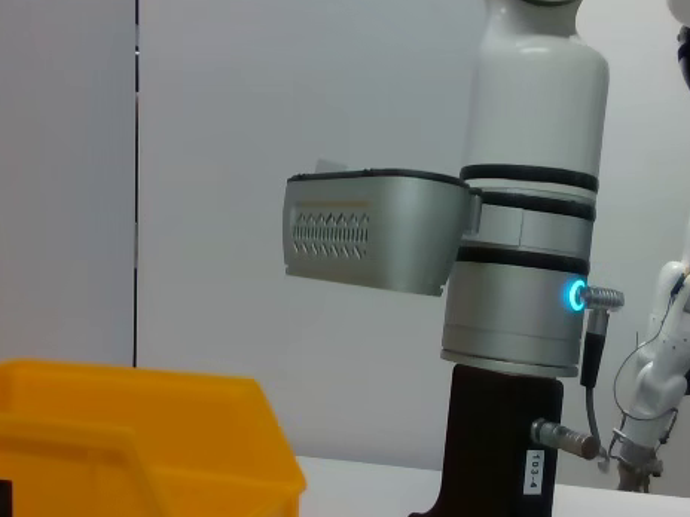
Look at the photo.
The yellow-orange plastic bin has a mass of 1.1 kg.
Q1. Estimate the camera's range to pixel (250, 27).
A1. Pixel (250, 27) sits about 85.3 centimeters away.

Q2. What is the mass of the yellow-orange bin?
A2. 1.1 kg

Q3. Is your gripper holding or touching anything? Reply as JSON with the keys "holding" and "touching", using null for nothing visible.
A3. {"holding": null, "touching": null}

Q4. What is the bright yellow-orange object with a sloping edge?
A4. It is a plastic bin, only partly in view.

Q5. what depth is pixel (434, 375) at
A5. Looks like 83.1 centimeters.

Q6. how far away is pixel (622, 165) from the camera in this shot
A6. Pixel (622, 165) sits about 242.3 centimeters away.

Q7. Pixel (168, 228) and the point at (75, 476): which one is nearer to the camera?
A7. The closer one is the point at (75, 476).

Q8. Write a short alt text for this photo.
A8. Robot arm beside a plastic bin

